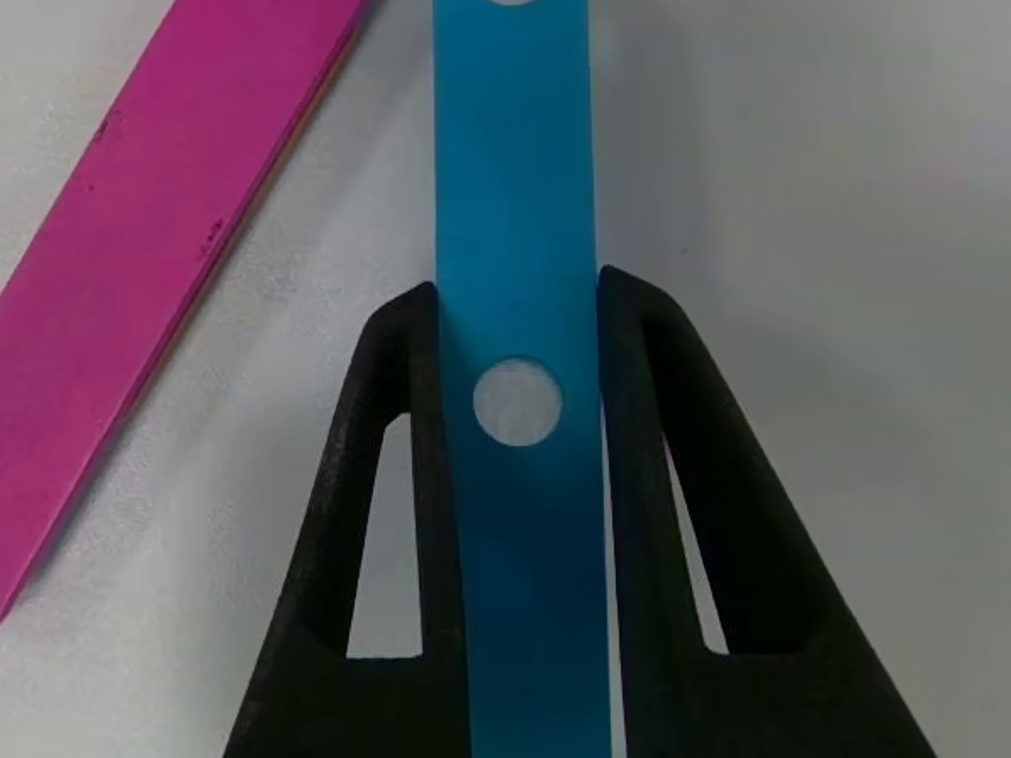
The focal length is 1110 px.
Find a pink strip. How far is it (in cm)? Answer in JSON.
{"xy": [240, 60], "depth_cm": 13.4}
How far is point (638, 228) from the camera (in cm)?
15.0
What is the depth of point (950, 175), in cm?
15.4
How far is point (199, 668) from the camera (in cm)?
14.8
